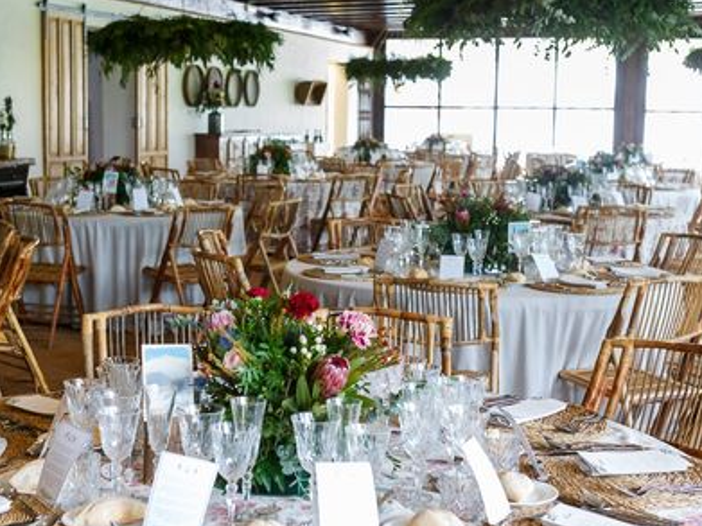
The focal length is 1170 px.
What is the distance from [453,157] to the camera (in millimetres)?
15646

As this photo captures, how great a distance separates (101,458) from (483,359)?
233 cm

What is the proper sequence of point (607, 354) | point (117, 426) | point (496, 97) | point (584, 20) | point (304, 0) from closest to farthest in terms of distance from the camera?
point (117, 426), point (607, 354), point (584, 20), point (304, 0), point (496, 97)

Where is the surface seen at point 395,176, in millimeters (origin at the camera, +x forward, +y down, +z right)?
(12346, -901, 467)

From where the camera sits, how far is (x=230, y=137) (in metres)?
15.7

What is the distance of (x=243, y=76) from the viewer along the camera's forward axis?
16692 mm

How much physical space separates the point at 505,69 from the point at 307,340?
17836 millimetres

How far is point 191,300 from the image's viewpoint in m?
7.41

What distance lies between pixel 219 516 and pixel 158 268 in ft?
16.7

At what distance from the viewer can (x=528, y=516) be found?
2149mm

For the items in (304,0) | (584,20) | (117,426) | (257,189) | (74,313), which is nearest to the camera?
(117,426)

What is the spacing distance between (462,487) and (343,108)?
62.6 ft

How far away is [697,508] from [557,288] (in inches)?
101

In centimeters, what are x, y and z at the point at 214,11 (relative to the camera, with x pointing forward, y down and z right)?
(1471, -315, -171)

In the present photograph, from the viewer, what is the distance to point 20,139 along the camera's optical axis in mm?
11186

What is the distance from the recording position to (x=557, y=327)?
4644mm

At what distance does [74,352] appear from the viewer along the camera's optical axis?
6.86 meters

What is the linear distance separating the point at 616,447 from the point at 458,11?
3288 millimetres

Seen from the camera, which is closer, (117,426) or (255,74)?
(117,426)

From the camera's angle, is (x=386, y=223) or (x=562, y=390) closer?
(x=562, y=390)

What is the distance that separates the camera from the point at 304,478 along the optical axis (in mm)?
2214

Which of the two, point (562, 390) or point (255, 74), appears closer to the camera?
point (562, 390)

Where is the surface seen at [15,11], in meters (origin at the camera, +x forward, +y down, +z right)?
(10.99, -2.38, -3.18)
